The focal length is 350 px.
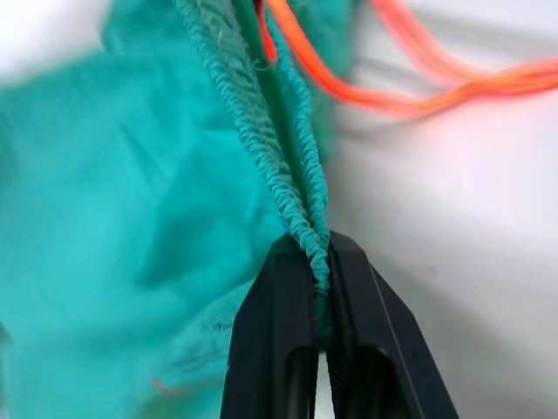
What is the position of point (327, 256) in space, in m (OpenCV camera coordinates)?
(0.011, 0.010, 0.074)

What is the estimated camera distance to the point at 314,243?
7.4cm

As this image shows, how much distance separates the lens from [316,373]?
6.1cm

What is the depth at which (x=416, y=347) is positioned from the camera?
0.197 ft

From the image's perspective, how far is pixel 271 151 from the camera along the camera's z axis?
0.081m

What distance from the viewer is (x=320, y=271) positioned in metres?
0.072

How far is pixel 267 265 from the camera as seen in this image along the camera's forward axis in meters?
0.072

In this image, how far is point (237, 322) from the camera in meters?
0.064

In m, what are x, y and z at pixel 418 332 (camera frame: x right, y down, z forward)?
(0.026, 0.022, 0.062)

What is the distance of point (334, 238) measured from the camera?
0.078m

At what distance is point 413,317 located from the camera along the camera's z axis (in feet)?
0.210

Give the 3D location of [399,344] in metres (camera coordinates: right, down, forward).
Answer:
(0.022, 0.024, 0.061)
